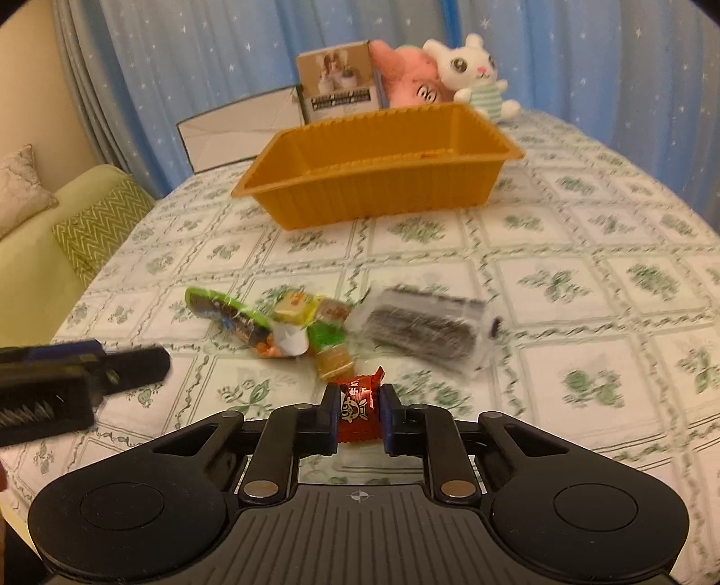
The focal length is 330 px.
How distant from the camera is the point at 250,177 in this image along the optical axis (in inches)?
12.29

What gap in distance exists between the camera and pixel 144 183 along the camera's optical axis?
3.929ft

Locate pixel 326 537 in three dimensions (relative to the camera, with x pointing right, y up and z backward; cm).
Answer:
(-0.6, -3.7, -4.5)

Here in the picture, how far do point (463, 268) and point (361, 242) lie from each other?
0.319ft

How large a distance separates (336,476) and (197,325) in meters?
0.176

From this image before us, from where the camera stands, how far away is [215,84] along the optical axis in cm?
83.1

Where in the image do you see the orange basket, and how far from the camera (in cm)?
(374, 180), 28.2 cm

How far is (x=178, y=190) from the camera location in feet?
1.842

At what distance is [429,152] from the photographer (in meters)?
0.422

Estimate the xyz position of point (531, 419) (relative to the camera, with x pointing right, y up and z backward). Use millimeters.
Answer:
(88, -56, -151)

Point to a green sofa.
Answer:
(54, 252)

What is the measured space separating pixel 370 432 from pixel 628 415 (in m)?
0.143

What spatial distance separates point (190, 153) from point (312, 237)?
0.485 meters

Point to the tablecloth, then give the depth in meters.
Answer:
[563, 315], 0.193 meters

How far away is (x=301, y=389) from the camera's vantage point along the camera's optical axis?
19.4 cm

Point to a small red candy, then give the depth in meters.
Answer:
(358,407), 0.126 meters

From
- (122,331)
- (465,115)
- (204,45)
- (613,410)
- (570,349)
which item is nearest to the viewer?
(613,410)

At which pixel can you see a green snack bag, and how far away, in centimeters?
(234,315), 21.1 centimeters

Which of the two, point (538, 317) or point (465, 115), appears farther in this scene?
point (465, 115)

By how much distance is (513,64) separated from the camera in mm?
554

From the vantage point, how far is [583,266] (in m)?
0.221

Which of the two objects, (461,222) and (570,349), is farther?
(461,222)
